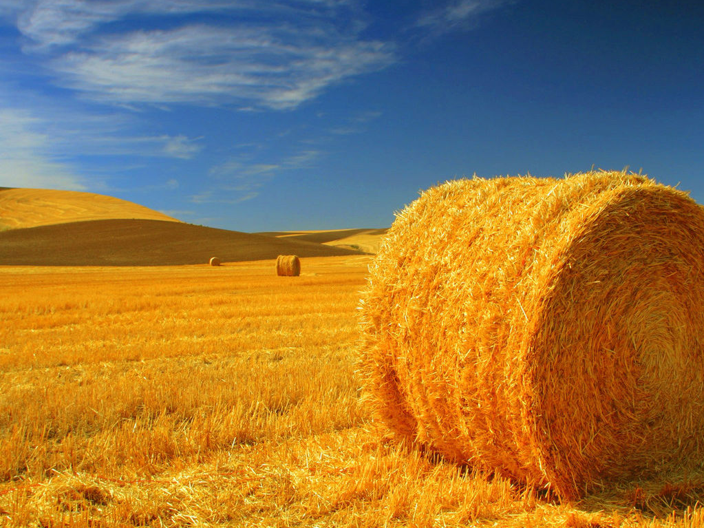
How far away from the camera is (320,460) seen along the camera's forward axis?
13.6 ft

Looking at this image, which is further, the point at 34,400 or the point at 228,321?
the point at 228,321

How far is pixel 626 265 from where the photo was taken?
363 centimetres

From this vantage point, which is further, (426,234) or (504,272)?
(426,234)

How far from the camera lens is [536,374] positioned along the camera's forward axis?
10.8ft

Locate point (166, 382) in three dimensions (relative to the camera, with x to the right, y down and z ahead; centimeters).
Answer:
(-195, 125, 621)

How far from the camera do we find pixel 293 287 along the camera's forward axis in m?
17.5

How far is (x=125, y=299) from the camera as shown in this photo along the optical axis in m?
13.4

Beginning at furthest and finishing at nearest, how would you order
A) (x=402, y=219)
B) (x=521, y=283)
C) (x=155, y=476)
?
(x=402, y=219)
(x=155, y=476)
(x=521, y=283)

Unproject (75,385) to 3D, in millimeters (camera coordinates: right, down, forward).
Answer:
(-2888, 1280, 6256)

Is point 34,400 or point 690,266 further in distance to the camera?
point 34,400

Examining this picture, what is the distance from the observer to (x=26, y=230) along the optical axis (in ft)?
165

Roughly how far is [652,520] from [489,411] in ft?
3.49

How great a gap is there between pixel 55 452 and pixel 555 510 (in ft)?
11.7

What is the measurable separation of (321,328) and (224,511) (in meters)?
6.51

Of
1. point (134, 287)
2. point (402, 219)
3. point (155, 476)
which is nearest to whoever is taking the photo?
point (155, 476)

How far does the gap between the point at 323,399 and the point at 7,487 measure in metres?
2.59

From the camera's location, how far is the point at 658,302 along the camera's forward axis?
12.3 ft

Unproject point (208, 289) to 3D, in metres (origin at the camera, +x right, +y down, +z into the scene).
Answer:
(-4.05, 0.73, 16.70)

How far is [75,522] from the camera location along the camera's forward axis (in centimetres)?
318

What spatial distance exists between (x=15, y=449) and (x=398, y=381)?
2.81 metres

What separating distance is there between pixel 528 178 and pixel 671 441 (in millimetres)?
2152

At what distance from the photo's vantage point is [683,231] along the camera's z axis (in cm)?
385
